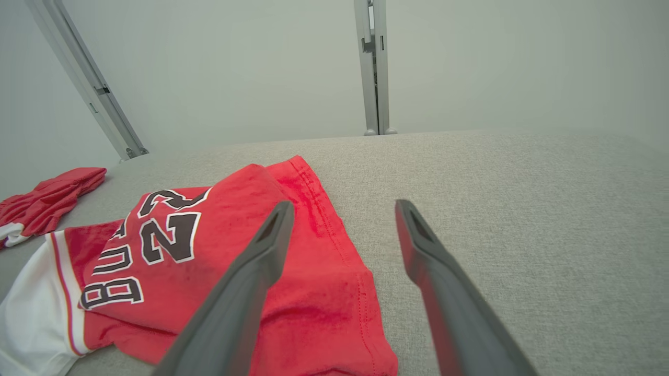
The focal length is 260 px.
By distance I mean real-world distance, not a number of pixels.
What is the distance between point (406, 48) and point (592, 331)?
2.331 feet

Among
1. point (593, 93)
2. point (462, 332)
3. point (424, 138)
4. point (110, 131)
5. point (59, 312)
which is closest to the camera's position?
point (462, 332)

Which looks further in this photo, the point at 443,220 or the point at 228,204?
the point at 443,220

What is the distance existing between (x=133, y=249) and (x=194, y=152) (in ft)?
1.166

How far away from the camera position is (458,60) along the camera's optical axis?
685 mm

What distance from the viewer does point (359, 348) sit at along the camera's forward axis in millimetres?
172

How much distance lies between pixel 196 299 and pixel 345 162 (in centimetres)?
26.5

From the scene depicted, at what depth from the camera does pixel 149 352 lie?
0.662 ft

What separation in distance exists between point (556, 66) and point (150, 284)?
93.7 cm

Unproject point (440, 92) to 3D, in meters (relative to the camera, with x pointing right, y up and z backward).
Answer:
(0.304, 0.271, -0.738)

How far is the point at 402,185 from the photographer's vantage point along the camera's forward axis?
326 millimetres

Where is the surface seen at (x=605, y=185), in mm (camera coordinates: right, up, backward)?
(305, 1, -278)

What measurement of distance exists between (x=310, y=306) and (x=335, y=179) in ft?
0.659

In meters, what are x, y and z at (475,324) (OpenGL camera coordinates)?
(0.034, -0.033, -0.060)

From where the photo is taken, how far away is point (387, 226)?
27.1 centimetres

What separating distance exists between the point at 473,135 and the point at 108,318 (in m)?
0.530

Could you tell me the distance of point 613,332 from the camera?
16.4 centimetres

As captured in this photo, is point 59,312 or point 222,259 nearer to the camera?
point 222,259

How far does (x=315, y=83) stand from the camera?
2.625ft

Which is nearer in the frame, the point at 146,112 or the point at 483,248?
the point at 483,248

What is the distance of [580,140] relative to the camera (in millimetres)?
375

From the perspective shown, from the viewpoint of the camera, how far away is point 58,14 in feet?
2.545

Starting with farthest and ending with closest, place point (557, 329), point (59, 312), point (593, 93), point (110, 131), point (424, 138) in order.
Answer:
point (110, 131) > point (593, 93) > point (424, 138) > point (59, 312) > point (557, 329)
